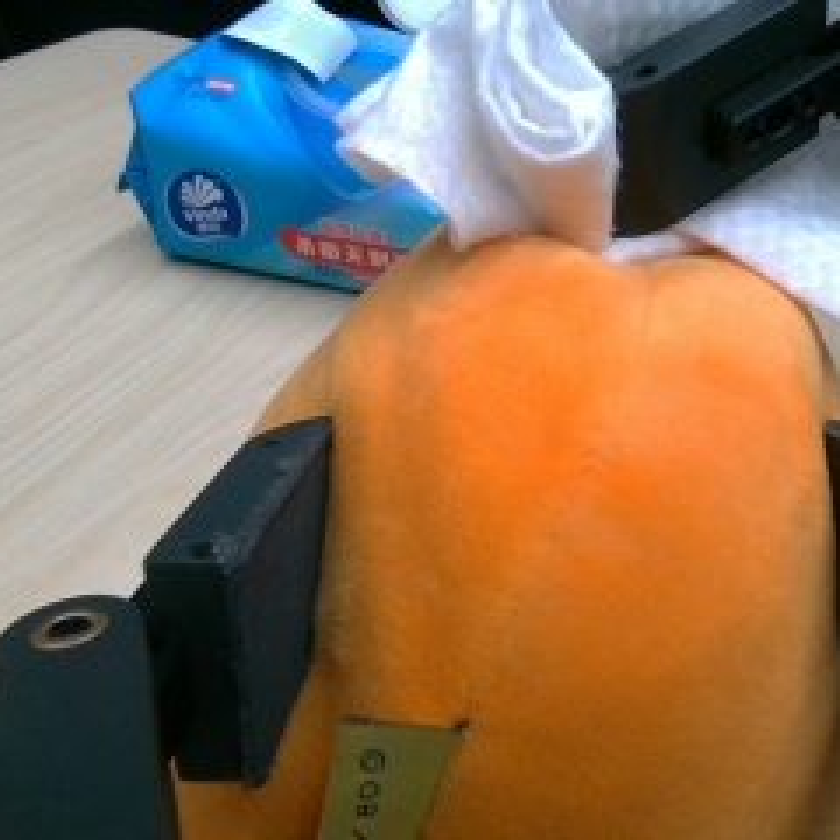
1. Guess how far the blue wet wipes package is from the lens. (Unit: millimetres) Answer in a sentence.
Looking through the camera, the blue wet wipes package is about 272 mm away.
